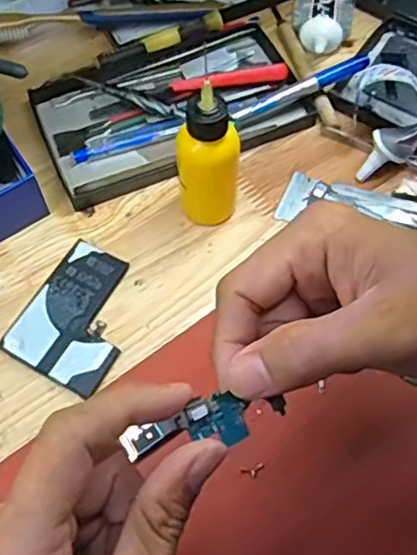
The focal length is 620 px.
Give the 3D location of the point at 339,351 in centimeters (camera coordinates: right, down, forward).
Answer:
(4.5, 2.5, 21.4)

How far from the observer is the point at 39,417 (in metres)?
0.34

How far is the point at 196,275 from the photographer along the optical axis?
374mm

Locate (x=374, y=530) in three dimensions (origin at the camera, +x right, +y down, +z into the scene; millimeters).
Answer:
(81, 122, 314)

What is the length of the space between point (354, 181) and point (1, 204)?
221mm

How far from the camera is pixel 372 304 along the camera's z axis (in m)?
0.22

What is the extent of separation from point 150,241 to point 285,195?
0.300ft

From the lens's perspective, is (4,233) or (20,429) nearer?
(20,429)

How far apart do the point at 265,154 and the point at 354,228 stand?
0.638ft

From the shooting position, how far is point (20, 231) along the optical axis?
385 mm

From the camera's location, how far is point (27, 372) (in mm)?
349

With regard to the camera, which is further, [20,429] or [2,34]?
[2,34]

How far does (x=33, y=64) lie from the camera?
17.81 inches

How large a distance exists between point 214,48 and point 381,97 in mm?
126

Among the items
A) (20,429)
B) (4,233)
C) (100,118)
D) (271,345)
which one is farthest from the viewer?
(100,118)

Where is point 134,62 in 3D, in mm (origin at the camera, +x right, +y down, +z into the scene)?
(-52, -153, 428)

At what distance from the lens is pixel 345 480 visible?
321mm

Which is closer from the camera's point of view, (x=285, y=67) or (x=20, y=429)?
(x=20, y=429)

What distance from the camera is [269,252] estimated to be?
237 mm

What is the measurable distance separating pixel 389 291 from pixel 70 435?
11.7 cm

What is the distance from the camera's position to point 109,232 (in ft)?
1.27

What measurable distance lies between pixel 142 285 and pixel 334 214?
164 millimetres

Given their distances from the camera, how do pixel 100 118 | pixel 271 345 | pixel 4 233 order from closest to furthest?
1. pixel 271 345
2. pixel 4 233
3. pixel 100 118
